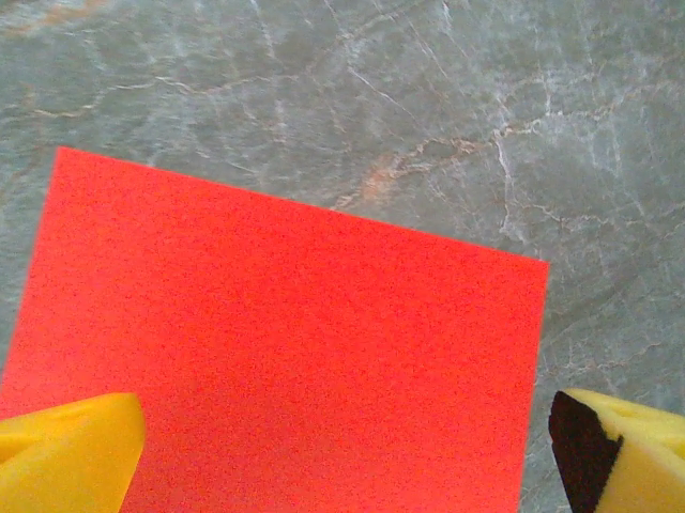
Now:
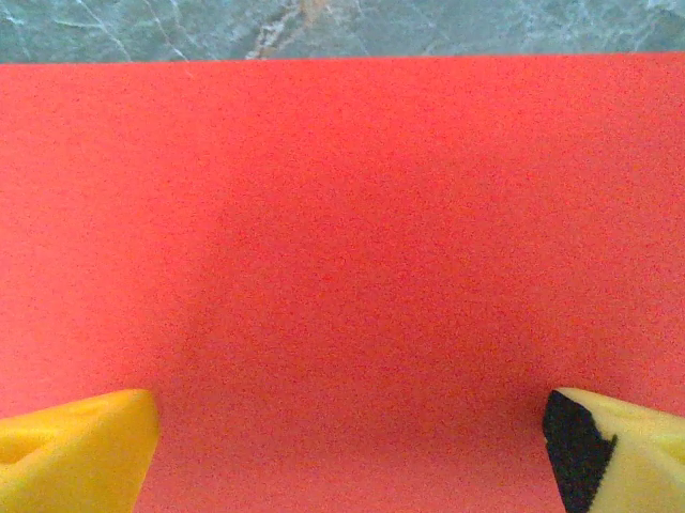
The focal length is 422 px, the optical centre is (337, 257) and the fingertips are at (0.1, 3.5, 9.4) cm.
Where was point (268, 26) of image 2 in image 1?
[343, 196]
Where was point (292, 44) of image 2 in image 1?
[353, 208]
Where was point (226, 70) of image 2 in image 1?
[317, 212]
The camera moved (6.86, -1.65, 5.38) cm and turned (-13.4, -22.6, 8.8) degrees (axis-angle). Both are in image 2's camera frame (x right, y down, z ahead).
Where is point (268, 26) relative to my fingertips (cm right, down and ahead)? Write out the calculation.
In image 1: (343, 196)
Lens distortion: small
With the camera's turn undone = (343, 196) rotated by (13.4, 22.6, -8.8) degrees = (507, 64)
Shift in x = 507 − 268 = 239 px
Pixels from centre = 507 − 337 = 170 px
Depth = (focal length × move right − pixels from centre × move ahead) / shift = (422 × 6.86 − 170 × 5.38) / 239 = (2894.92 − 914.6) / 239 = 1980.32 / 239 = 8.3 cm
Right of the camera = (x − centre x) × depth / focal length = (268 − 337) × 8.3 / 422 = -1.4 cm
Down from the camera = (y − centre y) × depth / focal length = (26 − 257) × 8.3 / 422 = -4.5 cm
Offset = (right, down, depth) − fingertips = (-1.4, -4.5, 8.3) − (0.1, 3.5, 9.4) = (-1.5, -8.0, -1.1) cm
Between the fingers? no
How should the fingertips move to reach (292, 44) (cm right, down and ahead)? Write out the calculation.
In image 1: (353, 208)
Lens distortion: small
With the camera's turn undone = (353, 208) rotated by (13.4, 22.6, -8.8) degrees = (521, 75)
Shift in x = 521 − 292 = 229 px
Pixels from centre = 521 − 337 = 184 px
Depth = (focal length × move right − pixels from centre × move ahead) / shift = (422 × 6.86 − 184 × 5.38) / 229 = (2894.92 − 989.92) / 229 = 1905 / 229 = 8.3 cm
Right of the camera = (x − centre x) × depth / focal length = (292 − 337) × 8.3 / 422 = -0.9 cm
Down from the camera = (y − centre y) × depth / focal length = (44 − 257) × 8.3 / 422 = -4.2 cm
Offset = (right, down, depth) − fingertips = (-0.9, -4.2, 8.3) − (0.1, 3.5, 9.4) = (-1.0, -7.7, -1.1) cm
Between the fingers? no
